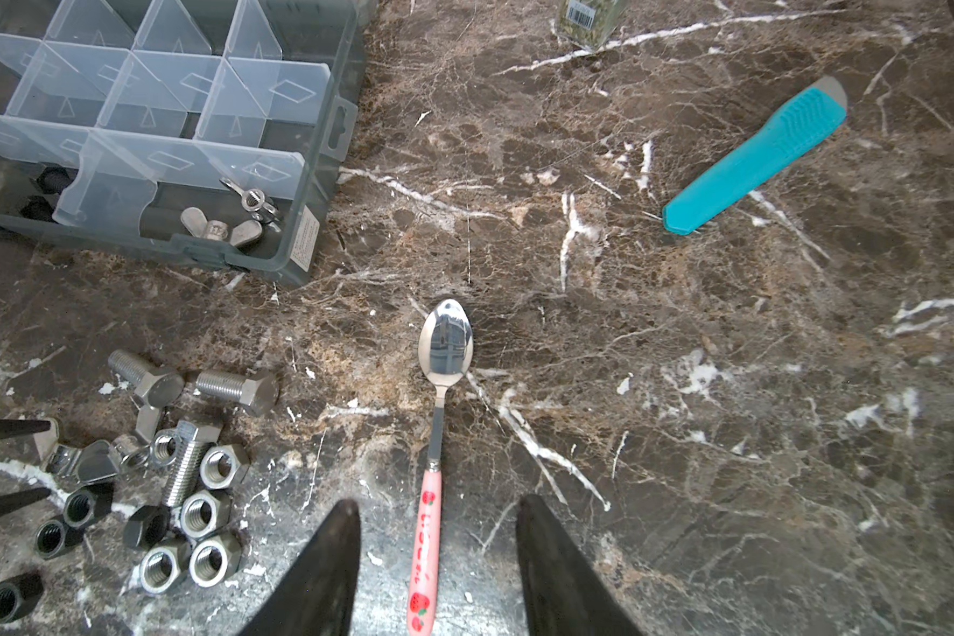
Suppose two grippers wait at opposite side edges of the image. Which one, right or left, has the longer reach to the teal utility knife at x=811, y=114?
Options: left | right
left
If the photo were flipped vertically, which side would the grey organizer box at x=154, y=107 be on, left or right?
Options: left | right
left
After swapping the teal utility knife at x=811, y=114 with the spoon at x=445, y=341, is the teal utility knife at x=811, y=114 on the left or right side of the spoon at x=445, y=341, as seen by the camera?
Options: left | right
left
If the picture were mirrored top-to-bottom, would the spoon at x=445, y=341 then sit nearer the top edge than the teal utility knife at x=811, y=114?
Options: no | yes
yes
